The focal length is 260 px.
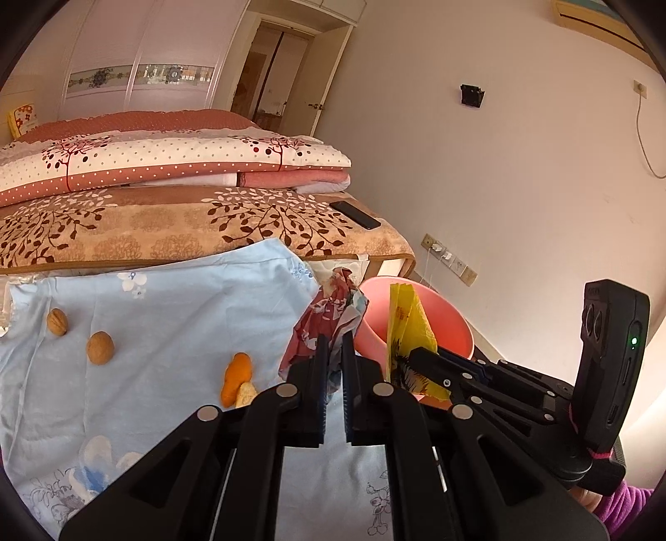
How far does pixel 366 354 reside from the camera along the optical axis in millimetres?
355

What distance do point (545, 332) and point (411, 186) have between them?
1.239 metres

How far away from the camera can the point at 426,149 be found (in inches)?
57.60

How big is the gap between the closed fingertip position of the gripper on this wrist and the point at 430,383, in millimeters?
91

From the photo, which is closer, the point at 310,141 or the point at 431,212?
the point at 310,141

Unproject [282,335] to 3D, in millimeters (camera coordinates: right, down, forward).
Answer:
(-68, 81, 334)

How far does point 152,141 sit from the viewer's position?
0.470m

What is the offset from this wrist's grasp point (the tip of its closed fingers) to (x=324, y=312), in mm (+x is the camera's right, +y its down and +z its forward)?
(-5, -14, 6)

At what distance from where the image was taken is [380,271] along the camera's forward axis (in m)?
0.741

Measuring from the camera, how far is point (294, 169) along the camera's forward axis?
69.9cm

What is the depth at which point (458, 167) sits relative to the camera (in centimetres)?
130.0

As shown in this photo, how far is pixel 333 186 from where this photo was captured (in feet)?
2.712

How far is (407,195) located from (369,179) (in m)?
0.429

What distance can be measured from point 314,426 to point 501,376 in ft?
0.502

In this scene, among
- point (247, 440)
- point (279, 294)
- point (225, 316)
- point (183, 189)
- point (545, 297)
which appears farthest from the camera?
point (545, 297)

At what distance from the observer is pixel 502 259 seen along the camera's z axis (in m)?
1.150

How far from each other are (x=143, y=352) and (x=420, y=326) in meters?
0.295

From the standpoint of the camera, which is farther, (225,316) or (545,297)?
(545,297)

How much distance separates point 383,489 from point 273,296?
30.9 centimetres

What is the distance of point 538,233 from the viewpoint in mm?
972

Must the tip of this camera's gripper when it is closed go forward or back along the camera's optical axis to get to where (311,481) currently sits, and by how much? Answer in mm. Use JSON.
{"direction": "forward", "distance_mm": 52}

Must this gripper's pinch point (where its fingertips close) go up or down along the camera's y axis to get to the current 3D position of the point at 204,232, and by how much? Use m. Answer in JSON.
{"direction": "up", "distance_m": 0.119}

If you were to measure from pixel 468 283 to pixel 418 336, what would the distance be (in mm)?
1345

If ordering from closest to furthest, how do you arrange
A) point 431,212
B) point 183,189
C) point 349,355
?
point 349,355
point 183,189
point 431,212

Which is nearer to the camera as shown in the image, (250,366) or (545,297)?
(250,366)

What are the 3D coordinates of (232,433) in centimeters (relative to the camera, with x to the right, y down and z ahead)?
(-3.0, 4.7, 6.1)

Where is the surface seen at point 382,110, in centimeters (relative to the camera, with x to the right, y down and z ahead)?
(38.8, -130.8, 172.3)
